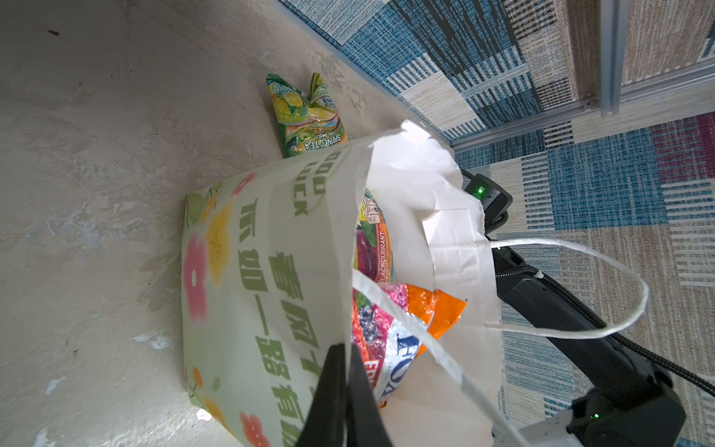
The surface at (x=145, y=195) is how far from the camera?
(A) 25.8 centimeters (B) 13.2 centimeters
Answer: A
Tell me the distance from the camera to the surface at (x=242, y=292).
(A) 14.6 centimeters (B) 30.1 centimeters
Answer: A
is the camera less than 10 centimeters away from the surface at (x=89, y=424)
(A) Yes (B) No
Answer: B
